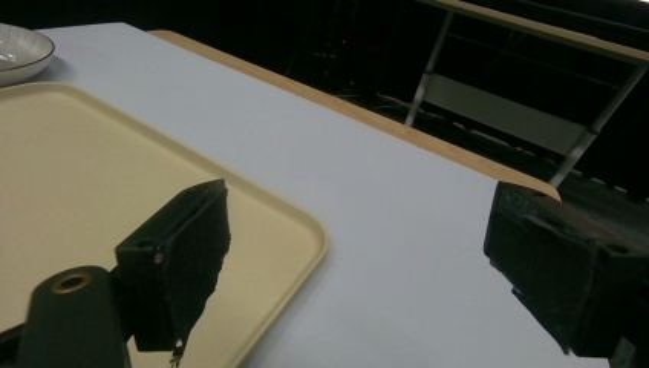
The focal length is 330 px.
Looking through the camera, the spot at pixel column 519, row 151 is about 75.4 inches away.
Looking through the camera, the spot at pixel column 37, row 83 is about 14.1 inches away.
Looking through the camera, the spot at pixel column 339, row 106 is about 21.5 inches away.
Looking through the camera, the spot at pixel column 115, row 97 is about 15.8 inches away.
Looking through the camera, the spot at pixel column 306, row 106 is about 19.0 inches away.
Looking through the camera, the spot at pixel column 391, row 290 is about 9.9 inches away.
